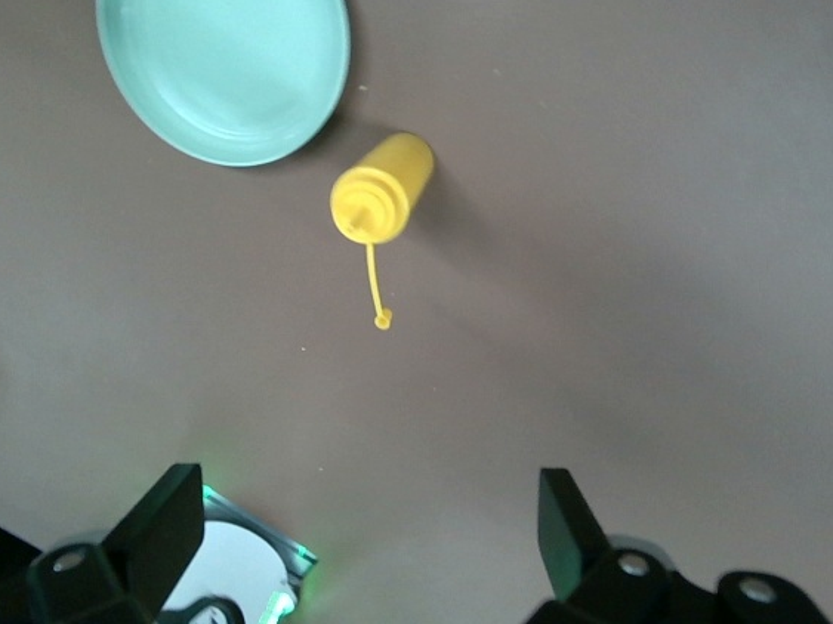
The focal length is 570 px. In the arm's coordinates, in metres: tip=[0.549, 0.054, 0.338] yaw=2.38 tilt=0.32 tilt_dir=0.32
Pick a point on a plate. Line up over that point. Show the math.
Plate: at (224, 31)
Where the gripper would land: (458, 187)
Error right in the image ≈ -0.187 m
Error up in the image ≈ 0.122 m
Image right, in the arm's axes = (cos(yaw), sin(yaw)) = (cos(2.38), sin(2.38)) = (-0.724, 0.690)
Image up, in the arm's axes = (-sin(yaw), cos(yaw)) = (-0.690, -0.724)
Move = error right × image right + error up × image up = -0.187 × (-0.724, 0.690) + 0.122 × (-0.690, -0.724) = (0.051, -0.217) m
Goal = tip + move = (0.549, 0.054) + (0.051, -0.217) = (0.600, -0.163) m
Length of the move = √(0.051² + (-0.217)²) = 0.223 m
Lined up to begin with (within 0.02 m)? 0.223 ≥ 0.02, so no
